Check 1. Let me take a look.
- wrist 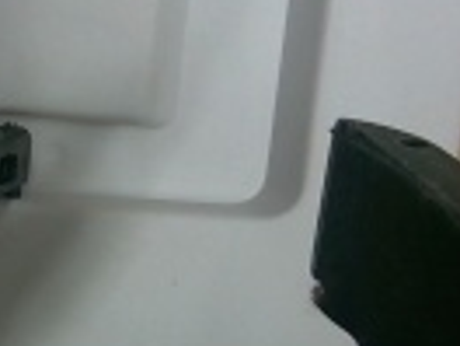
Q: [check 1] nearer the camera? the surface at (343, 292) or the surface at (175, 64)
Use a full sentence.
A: Checking the surface at (343, 292) against the surface at (175, 64), the one with less depth is the surface at (343, 292).
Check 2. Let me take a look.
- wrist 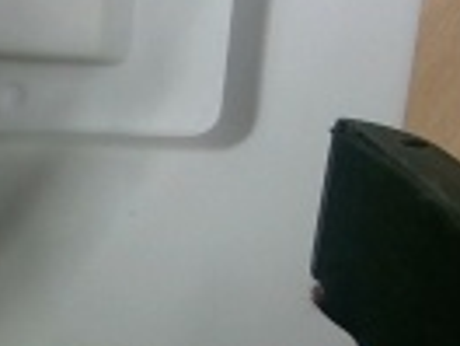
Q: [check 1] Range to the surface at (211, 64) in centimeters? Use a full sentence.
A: From where the picture was taken, the surface at (211, 64) is about 14 cm away.
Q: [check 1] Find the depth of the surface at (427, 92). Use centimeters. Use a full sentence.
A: The camera is separated from the surface at (427, 92) by 15 cm.
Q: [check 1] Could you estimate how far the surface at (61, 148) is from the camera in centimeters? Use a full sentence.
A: The estimated depth of the surface at (61, 148) from the camera is 13 cm.
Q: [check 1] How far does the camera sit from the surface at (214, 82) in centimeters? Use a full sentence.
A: The surface at (214, 82) has a depth from the camera of 14 cm.
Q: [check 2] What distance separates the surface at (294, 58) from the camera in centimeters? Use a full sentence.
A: Seen from the camera, the surface at (294, 58) lies at a depth of 15 cm.
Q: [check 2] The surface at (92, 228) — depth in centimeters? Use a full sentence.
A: The surface at (92, 228) sits 14 cm from the camera.
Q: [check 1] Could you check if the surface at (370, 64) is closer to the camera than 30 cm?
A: Yes.
